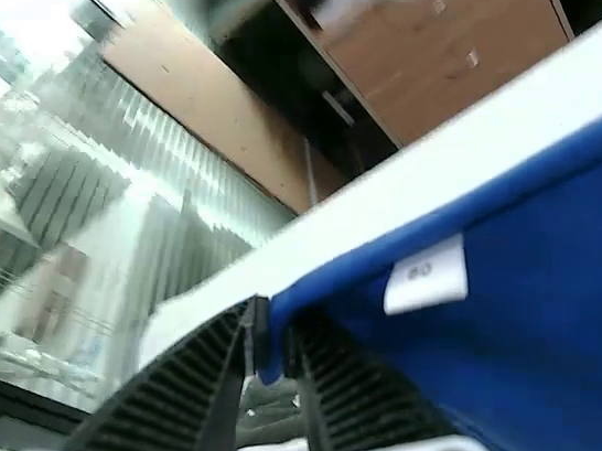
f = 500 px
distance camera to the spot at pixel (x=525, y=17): 1.636 meters
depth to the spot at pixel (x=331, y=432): 0.084 meters
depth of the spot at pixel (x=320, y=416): 0.088 meters
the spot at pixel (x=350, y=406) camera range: 0.089 meters
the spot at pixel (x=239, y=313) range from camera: 0.122 meters
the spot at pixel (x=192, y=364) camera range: 0.100 meters
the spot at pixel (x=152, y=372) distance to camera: 0.096 meters
